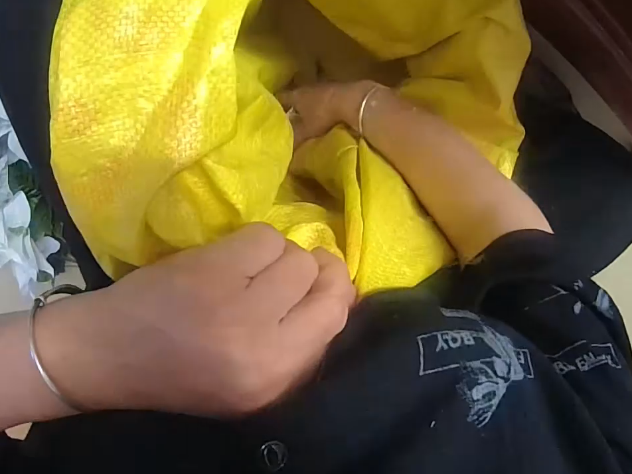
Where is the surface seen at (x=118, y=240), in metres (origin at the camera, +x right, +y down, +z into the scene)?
(-0.075, 0.001, 0.143)

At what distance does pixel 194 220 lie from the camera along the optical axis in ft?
0.50

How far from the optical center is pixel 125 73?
0.406ft

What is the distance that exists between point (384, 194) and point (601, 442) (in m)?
0.22

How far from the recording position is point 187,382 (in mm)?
135

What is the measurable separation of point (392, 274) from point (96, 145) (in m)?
0.18

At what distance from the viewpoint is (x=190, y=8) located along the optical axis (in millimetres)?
131

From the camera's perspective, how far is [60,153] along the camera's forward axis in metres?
0.12

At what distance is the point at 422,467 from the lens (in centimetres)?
13.3

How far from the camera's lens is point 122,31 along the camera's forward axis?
11.6 centimetres

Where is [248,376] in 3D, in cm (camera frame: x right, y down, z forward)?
(-2.3, 4.8, 13.3)

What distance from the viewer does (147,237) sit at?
0.15 meters

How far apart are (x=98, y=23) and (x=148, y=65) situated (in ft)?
0.08

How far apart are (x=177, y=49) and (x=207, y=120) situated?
3.1 centimetres

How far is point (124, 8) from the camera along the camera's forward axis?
0.11 metres

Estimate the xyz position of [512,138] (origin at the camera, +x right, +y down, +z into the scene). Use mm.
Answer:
(197, -100, 365)
